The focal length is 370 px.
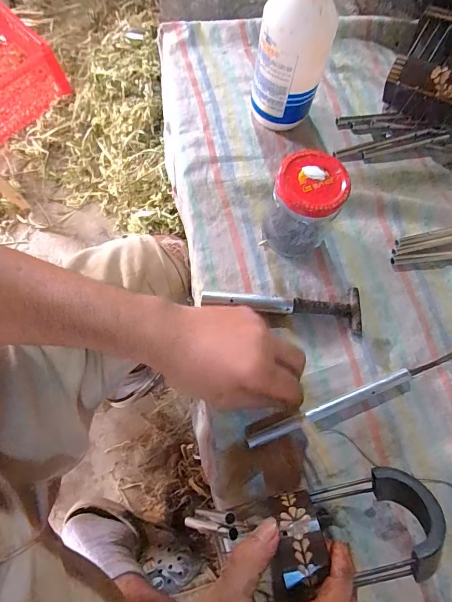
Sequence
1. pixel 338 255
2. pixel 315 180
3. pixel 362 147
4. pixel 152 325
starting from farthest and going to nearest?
1. pixel 362 147
2. pixel 338 255
3. pixel 315 180
4. pixel 152 325

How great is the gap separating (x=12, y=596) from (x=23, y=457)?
4.67 inches

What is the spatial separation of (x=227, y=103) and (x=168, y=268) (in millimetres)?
222

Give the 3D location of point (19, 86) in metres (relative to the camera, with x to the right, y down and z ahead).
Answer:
(-0.584, -0.609, 1.045)

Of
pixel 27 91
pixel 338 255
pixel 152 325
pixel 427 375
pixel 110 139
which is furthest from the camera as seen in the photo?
pixel 27 91

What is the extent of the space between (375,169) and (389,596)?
0.421 metres

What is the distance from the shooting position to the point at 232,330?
281mm

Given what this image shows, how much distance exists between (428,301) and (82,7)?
1.525m

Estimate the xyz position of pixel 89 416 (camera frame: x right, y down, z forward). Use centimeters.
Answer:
(-17.1, 14.5, 46.0)

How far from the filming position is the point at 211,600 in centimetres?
24.4

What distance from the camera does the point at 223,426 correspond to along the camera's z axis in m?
0.333

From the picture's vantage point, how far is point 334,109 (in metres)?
0.471

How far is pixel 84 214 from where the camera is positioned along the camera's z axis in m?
1.016

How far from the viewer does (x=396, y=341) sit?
1.206ft

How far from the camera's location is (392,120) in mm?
450

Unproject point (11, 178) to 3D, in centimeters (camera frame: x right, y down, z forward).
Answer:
(-59.2, -33.6, 101.5)

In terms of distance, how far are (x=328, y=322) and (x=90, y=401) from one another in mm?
301

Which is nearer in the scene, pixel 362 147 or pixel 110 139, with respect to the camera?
pixel 362 147

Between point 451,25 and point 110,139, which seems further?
point 110,139

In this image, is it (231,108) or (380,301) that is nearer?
(380,301)

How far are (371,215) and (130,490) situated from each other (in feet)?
2.406

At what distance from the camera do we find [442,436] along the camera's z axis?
33.7 cm

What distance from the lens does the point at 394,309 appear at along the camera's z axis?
0.378 metres
